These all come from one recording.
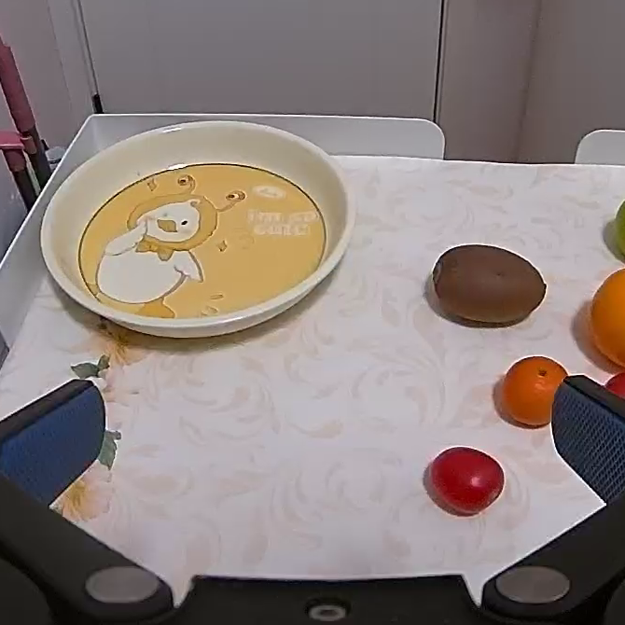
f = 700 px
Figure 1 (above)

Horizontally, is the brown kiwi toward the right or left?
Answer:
Right
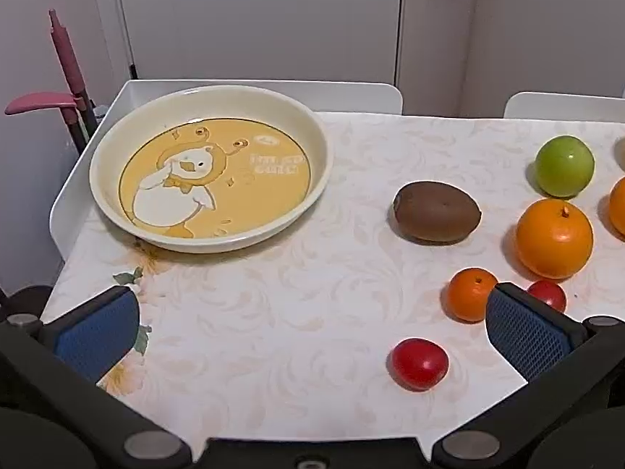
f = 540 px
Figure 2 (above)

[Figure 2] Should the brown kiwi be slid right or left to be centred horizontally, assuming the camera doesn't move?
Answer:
Left
